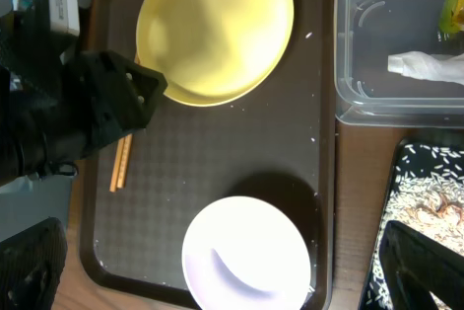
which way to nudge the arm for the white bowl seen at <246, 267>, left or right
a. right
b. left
a. right
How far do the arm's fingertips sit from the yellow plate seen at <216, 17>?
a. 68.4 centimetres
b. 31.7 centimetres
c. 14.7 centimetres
b. 31.7 centimetres
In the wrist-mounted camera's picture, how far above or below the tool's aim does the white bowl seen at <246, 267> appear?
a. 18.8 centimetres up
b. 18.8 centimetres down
b. 18.8 centimetres down
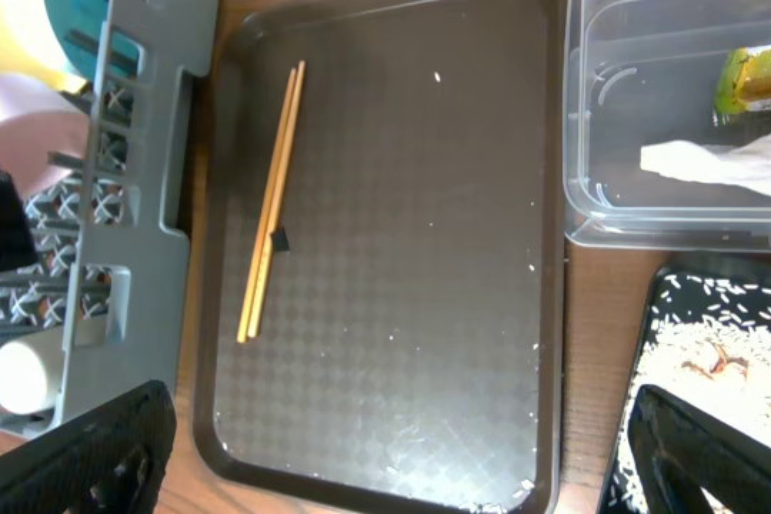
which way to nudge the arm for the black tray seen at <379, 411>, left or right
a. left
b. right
a. left
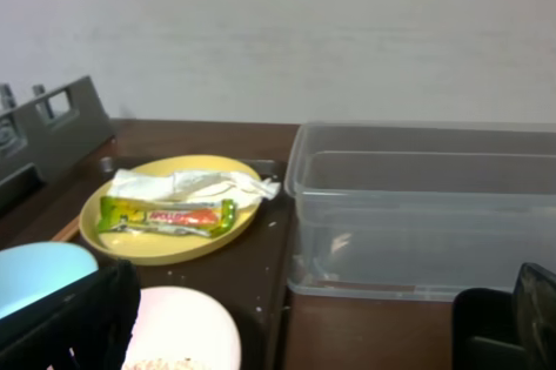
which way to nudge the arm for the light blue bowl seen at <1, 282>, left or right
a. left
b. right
a. left
